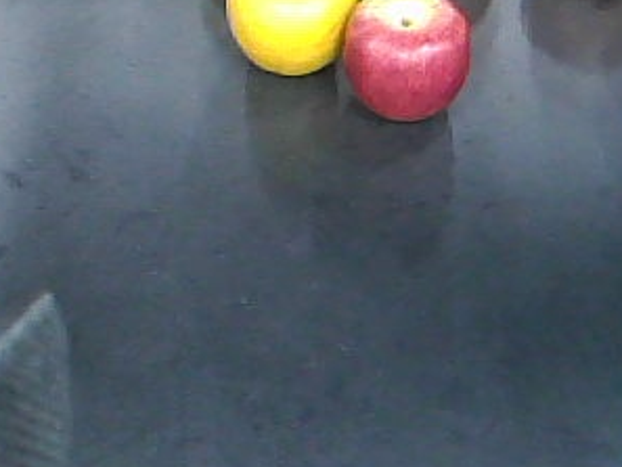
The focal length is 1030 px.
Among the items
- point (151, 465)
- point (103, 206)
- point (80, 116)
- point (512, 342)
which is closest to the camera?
point (151, 465)

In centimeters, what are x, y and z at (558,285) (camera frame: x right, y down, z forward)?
(13.3, 2.8, 55.8)

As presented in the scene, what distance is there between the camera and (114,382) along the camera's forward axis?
20.67 inches

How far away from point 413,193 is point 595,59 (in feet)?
0.560

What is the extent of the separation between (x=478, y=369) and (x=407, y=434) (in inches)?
1.99

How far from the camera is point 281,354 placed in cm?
53.4

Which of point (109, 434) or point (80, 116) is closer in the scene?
point (109, 434)

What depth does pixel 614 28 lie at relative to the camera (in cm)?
67.9

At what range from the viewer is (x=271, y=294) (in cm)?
55.4

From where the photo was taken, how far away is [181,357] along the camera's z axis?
0.533 metres

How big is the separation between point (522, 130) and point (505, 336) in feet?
0.475

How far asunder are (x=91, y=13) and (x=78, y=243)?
0.187 meters

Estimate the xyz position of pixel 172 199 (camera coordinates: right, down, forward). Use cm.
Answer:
(-7.7, -1.9, 59.2)

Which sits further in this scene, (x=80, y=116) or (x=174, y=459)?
(x=80, y=116)

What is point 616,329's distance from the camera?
1.779 feet

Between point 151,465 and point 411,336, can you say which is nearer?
point 151,465

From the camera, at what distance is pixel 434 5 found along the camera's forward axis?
0.595 metres

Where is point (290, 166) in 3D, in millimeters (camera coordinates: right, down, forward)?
(-12, -39, 606)

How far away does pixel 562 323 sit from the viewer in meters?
0.545

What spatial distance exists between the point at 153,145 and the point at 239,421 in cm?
18.3

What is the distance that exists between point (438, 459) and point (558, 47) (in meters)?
0.300

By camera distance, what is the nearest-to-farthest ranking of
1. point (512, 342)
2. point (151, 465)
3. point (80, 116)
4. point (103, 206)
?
point (151, 465) → point (512, 342) → point (103, 206) → point (80, 116)

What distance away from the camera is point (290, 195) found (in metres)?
0.593
